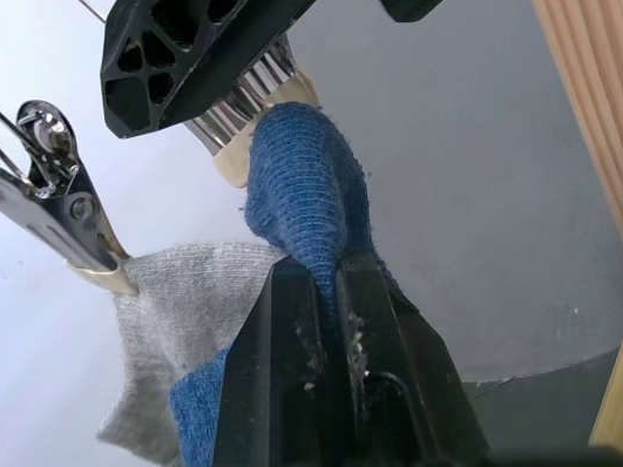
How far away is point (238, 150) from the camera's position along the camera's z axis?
0.129 m

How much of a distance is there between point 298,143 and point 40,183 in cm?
6.1

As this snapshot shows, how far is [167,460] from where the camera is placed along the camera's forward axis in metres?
0.143

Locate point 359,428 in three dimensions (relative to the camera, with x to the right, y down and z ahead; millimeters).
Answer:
(6, 26, 62)

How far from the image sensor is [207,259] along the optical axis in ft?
0.391

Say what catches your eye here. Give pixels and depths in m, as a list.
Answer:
- blue ankle sock (305, 184): 0.102 m

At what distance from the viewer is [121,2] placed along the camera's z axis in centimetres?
8.7

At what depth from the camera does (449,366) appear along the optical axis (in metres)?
0.071

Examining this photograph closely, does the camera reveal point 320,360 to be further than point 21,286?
No

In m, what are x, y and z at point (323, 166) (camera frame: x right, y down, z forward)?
(0.003, -0.015, 0.105)

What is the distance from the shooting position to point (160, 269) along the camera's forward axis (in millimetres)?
119

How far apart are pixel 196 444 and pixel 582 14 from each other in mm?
314

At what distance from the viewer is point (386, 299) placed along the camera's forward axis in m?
0.078

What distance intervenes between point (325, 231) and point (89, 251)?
6.4 cm

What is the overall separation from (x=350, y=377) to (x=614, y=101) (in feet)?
1.018

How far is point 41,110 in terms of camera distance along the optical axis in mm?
104

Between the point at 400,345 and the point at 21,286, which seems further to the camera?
the point at 21,286

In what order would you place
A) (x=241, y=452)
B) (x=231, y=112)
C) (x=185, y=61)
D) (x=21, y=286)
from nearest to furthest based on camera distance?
(x=241, y=452), (x=185, y=61), (x=231, y=112), (x=21, y=286)
